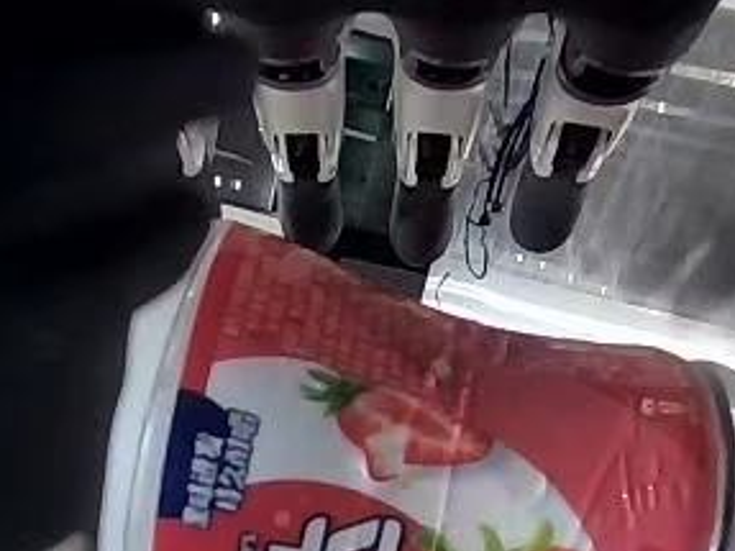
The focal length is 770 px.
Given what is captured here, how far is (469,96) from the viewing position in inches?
6.37

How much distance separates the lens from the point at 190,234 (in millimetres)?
69

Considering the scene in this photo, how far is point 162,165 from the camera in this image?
64mm

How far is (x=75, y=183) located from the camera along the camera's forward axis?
58 millimetres

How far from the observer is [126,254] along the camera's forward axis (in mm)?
63

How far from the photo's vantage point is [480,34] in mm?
128

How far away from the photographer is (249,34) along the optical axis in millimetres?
144

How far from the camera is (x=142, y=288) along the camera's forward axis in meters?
0.066

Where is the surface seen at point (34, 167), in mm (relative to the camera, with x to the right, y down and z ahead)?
(-23, -7, 55)

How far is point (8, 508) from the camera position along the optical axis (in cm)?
6.3
